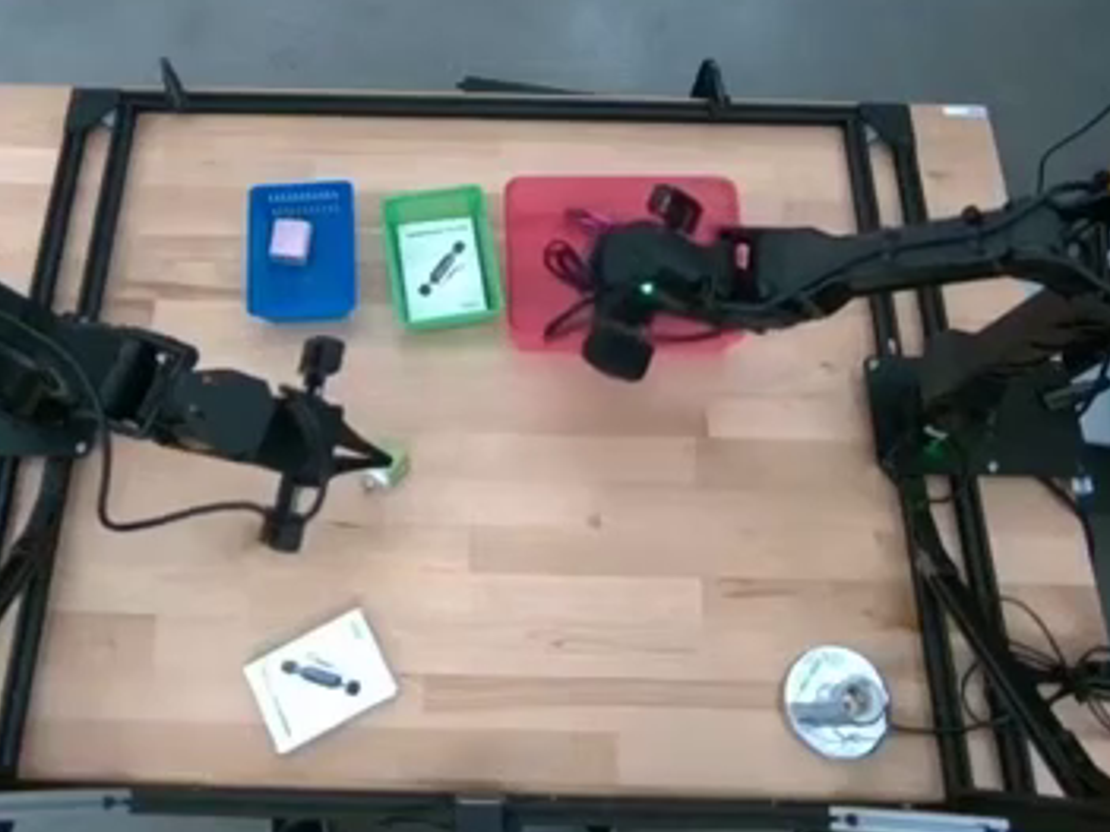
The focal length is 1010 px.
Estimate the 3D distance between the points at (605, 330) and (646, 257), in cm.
14.2
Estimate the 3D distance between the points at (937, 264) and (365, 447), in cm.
48.3
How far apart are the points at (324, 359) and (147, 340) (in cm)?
14.6
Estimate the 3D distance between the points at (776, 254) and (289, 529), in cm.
45.2
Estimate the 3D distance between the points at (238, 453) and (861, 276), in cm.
50.5
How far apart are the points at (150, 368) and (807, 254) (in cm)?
52.5
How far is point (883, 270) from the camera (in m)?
0.749
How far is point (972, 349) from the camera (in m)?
0.890
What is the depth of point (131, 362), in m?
0.782
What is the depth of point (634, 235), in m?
0.840
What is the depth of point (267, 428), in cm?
81.8
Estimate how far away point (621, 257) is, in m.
0.842
